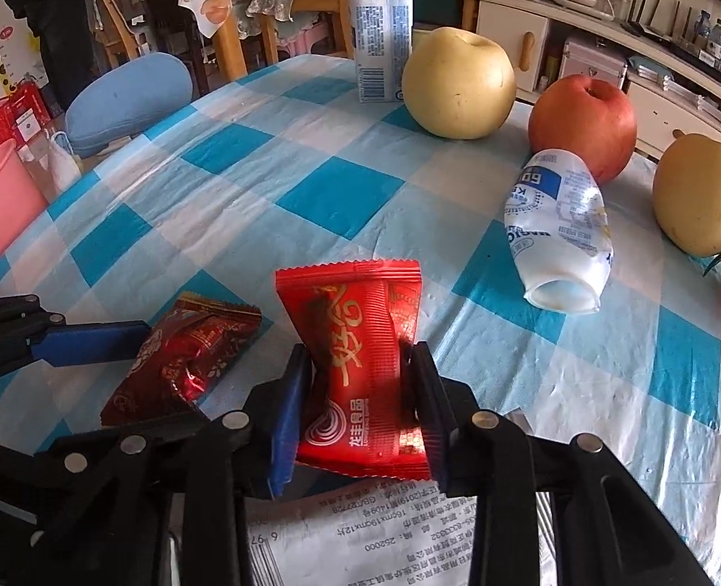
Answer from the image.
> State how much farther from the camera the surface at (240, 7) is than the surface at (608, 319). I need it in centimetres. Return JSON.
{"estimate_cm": 83.5}
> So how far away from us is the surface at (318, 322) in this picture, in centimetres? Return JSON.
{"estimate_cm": 11.0}
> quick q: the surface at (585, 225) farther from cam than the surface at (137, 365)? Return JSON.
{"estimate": true}
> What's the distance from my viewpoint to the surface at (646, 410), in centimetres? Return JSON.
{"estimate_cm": 11.2}
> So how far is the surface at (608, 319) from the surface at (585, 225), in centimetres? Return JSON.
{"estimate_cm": 4.9}
